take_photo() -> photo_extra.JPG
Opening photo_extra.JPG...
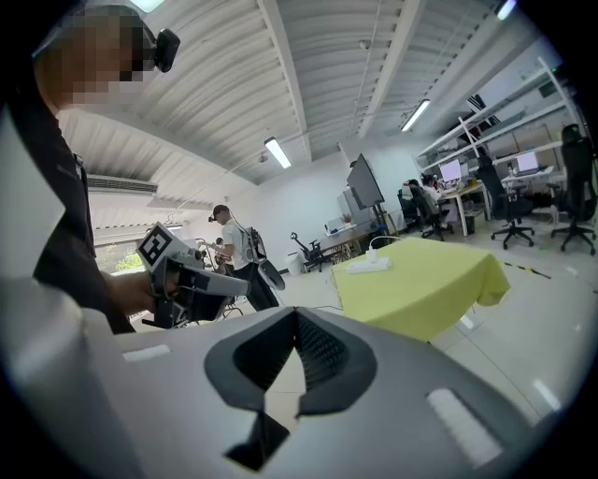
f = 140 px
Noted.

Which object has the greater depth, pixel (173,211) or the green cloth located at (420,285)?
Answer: Pixel (173,211), I'd say.
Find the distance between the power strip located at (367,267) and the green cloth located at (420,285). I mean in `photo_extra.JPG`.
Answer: Roughly 0.9 feet in a straight line.
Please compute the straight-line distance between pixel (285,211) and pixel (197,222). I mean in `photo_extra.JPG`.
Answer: About 10.5 feet apart.
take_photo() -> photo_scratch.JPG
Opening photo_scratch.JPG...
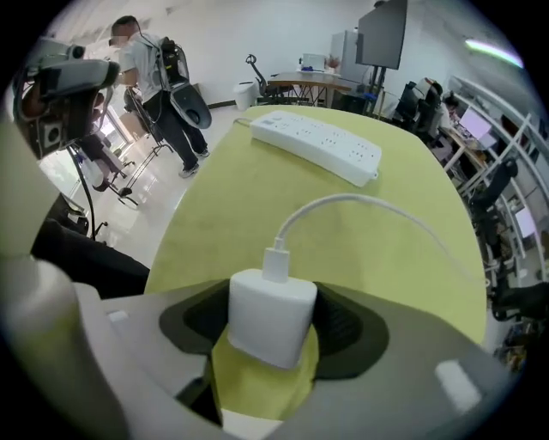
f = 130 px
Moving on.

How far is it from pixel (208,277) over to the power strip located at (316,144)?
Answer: It's about 0.6 feet.
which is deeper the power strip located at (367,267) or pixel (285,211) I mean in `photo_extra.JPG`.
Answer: Pixel (285,211) is the more distant one.
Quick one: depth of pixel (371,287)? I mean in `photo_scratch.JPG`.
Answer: I'd estimate 0.3 feet.
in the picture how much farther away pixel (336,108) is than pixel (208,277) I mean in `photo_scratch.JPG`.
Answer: Pixel (336,108) sits 4.9 feet further back.
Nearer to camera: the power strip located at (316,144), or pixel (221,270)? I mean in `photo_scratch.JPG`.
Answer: It looks like pixel (221,270) is nearer.
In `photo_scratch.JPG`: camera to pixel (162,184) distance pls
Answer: Pixel (162,184) sits about 4.3 feet away.
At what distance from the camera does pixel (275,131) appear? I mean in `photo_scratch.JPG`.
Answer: About 0.6 feet.
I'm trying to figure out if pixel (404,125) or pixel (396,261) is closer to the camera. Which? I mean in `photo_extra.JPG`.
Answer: Looks like pixel (396,261).
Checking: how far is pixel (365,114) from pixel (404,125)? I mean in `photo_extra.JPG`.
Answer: Just about 3.4 feet.
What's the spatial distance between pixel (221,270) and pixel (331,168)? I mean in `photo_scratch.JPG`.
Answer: Estimated: 0.6 feet.
